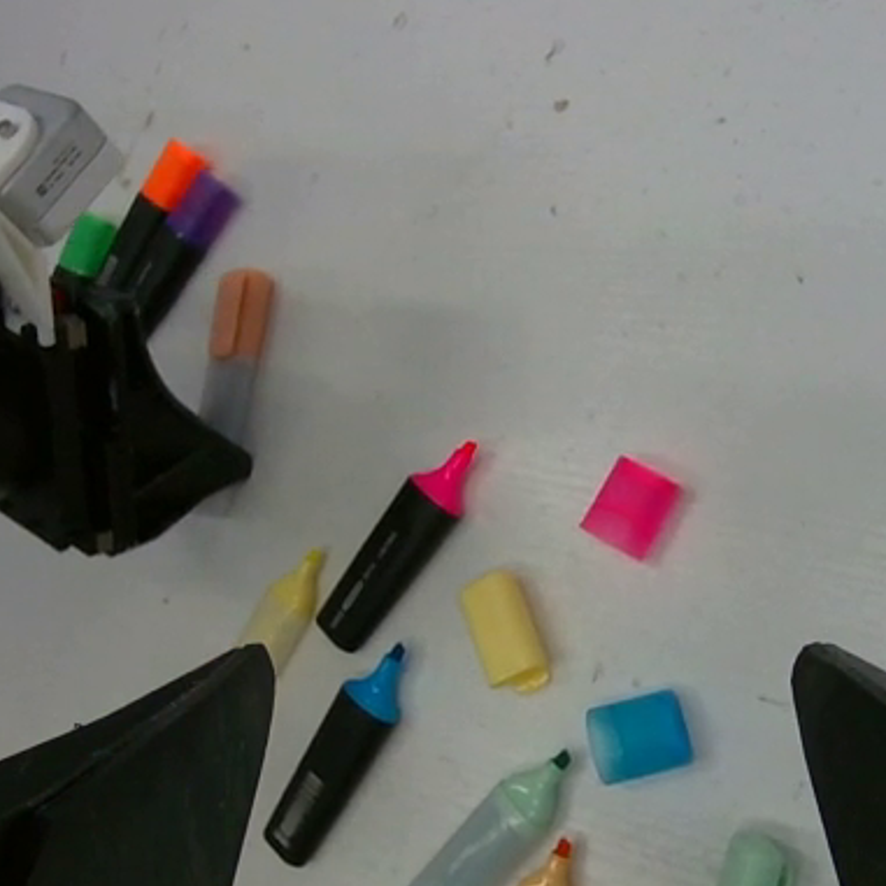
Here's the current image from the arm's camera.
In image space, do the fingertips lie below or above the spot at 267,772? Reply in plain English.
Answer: The fingertips appear above the spot at 267,772 in the photo.
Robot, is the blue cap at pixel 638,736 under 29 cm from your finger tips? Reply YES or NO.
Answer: YES
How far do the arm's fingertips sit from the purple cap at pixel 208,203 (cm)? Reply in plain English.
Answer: The distance separating the purple cap at pixel 208,203 from the fingertips is 37.5 cm.
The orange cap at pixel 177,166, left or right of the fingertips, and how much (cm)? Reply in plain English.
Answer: Measured sideways from the fingers, the position of the orange cap at pixel 177,166 is 18.1 cm to the left.
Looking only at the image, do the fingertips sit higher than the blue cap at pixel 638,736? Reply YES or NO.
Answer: YES.
